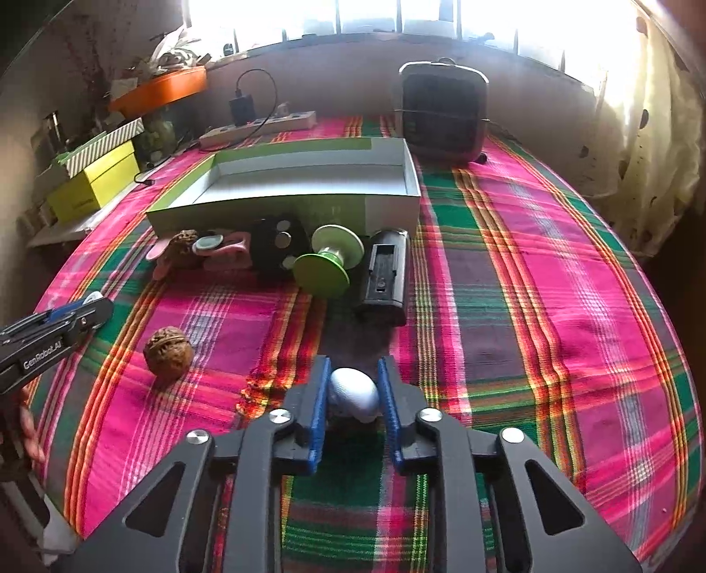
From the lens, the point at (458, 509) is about 0.042 meters away.
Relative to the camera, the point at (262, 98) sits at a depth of 0.528 meters.
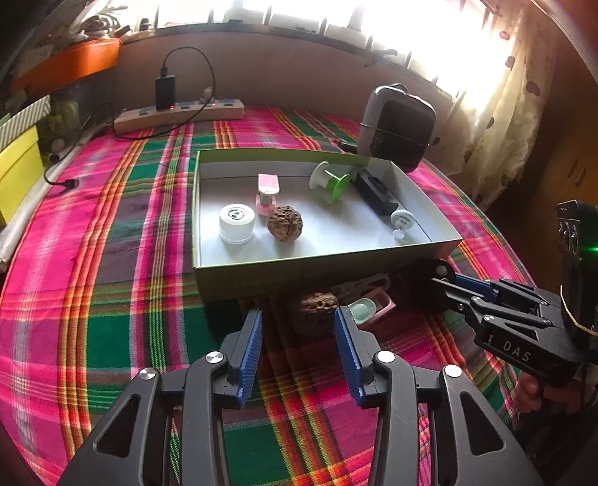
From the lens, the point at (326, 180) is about 0.221 meters away.
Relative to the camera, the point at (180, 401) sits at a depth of 0.060 meters.
